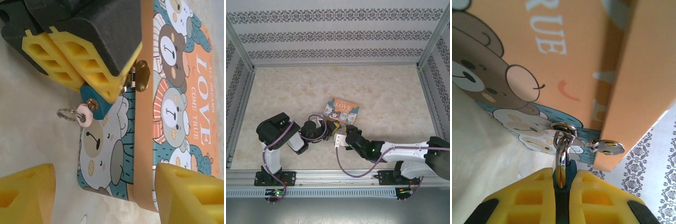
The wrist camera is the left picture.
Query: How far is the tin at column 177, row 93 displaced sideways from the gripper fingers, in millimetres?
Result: 56 mm to the right.
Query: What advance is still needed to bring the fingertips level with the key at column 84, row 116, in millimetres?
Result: About 50 mm.
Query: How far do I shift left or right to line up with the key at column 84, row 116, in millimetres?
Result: 13 mm to the left.
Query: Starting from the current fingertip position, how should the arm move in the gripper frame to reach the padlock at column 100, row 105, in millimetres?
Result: 3 mm to the left, 5 mm up, 49 mm forward.
